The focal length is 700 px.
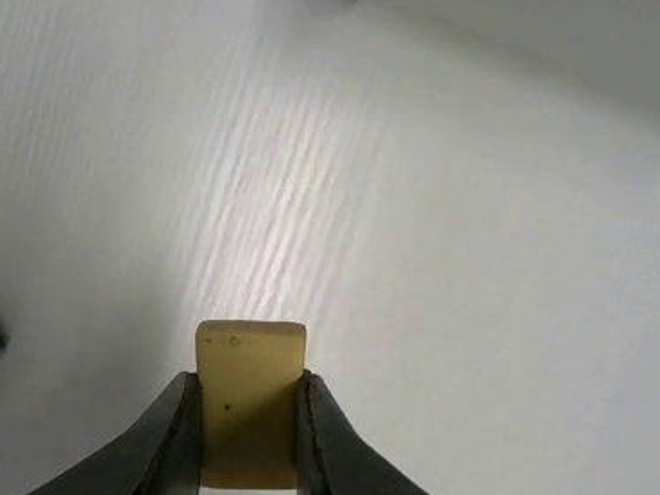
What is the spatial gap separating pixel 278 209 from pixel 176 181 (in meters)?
0.042

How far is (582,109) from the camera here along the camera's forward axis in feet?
1.040

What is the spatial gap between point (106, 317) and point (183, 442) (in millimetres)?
164

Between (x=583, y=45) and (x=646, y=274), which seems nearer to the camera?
(x=583, y=45)

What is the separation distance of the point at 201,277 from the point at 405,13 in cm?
13.2

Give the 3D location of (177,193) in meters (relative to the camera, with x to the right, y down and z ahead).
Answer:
(-0.059, -0.020, 0.271)

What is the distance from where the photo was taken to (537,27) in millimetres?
269

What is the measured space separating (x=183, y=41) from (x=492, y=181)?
139 mm

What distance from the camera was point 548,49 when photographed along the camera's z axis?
0.284 m

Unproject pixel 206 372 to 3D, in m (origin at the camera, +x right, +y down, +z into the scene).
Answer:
(-0.025, 0.025, 0.137)

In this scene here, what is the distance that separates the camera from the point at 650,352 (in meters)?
0.327

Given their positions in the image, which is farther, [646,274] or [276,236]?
[646,274]

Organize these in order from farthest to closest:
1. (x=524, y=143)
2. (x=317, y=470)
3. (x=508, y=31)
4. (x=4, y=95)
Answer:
1. (x=524, y=143)
2. (x=508, y=31)
3. (x=4, y=95)
4. (x=317, y=470)

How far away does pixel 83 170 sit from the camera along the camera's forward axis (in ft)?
0.860

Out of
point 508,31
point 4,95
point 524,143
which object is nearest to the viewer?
point 4,95

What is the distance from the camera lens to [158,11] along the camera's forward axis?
270 millimetres

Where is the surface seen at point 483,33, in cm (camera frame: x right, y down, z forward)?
(5.9, -8.3, 28.6)

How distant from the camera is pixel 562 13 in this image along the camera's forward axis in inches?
9.98

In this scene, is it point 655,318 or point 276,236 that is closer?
point 276,236

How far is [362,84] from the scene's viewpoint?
0.291 m

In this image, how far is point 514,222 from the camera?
309mm

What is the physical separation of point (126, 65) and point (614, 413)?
0.848 ft

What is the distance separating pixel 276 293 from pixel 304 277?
0.044 feet
